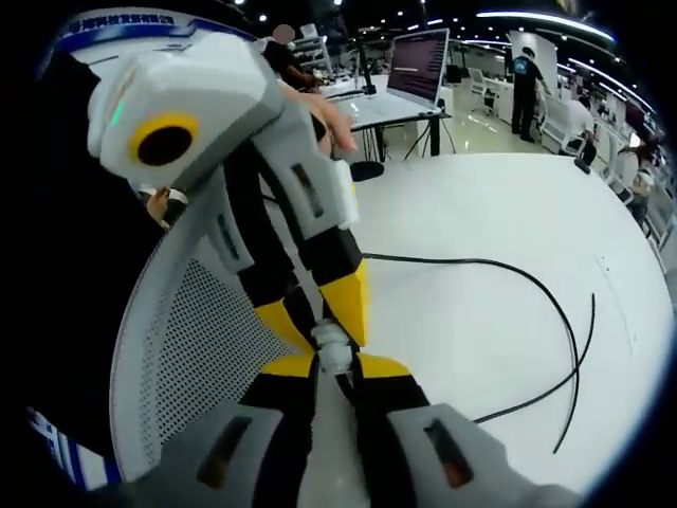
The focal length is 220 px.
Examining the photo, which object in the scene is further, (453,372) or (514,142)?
(514,142)

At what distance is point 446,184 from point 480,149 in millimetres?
2439

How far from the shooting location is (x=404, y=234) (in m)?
0.391

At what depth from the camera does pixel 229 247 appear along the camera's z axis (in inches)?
4.35

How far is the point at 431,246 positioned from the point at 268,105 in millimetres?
349

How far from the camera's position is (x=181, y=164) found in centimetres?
6.9

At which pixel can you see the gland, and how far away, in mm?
(333, 347), 110 mm

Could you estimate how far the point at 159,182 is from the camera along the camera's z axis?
6.8cm

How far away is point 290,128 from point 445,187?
0.472 metres

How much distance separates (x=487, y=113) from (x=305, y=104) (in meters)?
4.885

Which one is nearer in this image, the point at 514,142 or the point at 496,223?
the point at 496,223

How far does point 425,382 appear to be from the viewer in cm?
22.8

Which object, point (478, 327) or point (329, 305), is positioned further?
point (478, 327)

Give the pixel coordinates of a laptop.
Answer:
(413, 69)

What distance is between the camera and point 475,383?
20.8 centimetres

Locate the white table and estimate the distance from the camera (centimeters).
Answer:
(476, 212), 39.1 centimeters

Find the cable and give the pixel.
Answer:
[564, 318]

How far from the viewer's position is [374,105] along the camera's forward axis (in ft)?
1.781

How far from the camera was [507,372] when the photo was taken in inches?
7.94

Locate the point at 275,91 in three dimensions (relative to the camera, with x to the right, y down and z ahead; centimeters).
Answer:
(-2.6, -6.8, 7.1)

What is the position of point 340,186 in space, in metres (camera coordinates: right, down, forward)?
(0.001, -0.029, 0.091)
